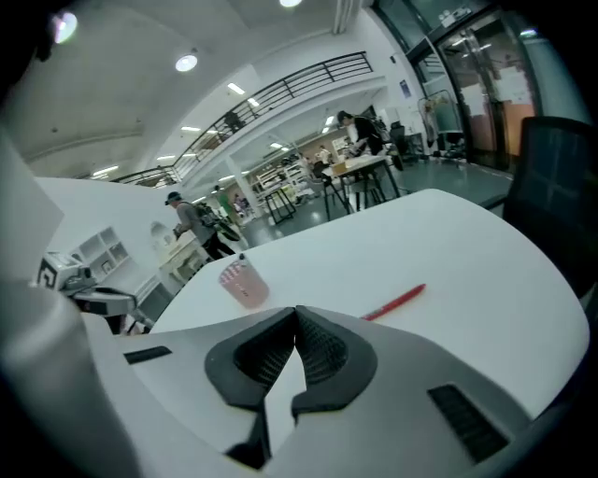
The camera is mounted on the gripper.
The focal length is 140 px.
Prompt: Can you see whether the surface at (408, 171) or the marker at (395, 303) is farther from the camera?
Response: the surface at (408, 171)

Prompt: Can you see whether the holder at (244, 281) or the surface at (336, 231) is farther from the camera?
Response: the surface at (336, 231)

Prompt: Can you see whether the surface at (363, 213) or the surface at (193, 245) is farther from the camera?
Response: the surface at (193, 245)

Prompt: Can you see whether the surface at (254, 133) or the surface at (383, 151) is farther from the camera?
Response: the surface at (254, 133)

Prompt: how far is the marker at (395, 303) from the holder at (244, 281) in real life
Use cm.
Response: 28.8 centimetres

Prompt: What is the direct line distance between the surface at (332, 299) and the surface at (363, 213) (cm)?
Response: 34.1 centimetres

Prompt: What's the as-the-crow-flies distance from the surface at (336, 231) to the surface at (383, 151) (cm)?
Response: 169.0 centimetres

